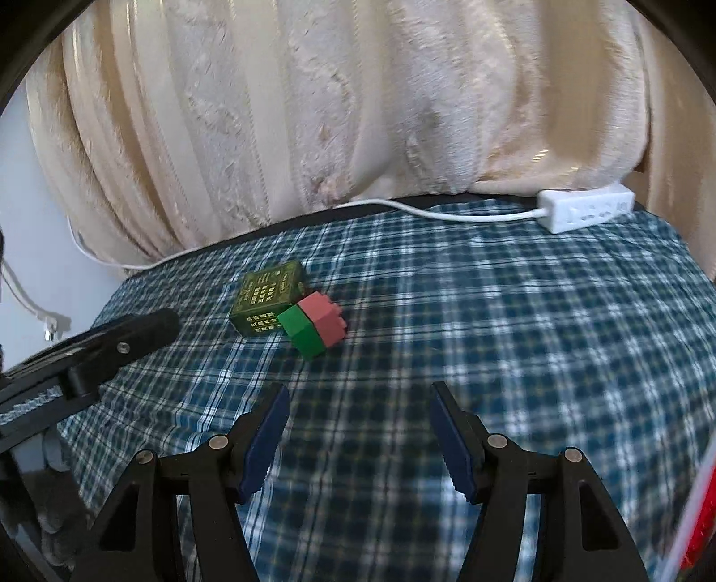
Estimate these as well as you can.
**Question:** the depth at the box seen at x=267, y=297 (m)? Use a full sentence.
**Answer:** Along the camera's viewing axis, the box seen at x=267, y=297 is 0.239m out.

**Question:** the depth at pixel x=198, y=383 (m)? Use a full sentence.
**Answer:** Along the camera's viewing axis, pixel x=198, y=383 is 0.227m out.

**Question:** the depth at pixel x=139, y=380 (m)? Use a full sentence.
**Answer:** Along the camera's viewing axis, pixel x=139, y=380 is 0.255m out.

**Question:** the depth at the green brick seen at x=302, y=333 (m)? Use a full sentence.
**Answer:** Along the camera's viewing axis, the green brick seen at x=302, y=333 is 0.201m out.

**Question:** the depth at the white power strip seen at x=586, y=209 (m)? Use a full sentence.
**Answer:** Along the camera's viewing axis, the white power strip seen at x=586, y=209 is 0.230m out.

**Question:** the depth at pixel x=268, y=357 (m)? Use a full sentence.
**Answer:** Along the camera's viewing axis, pixel x=268, y=357 is 0.230m out.

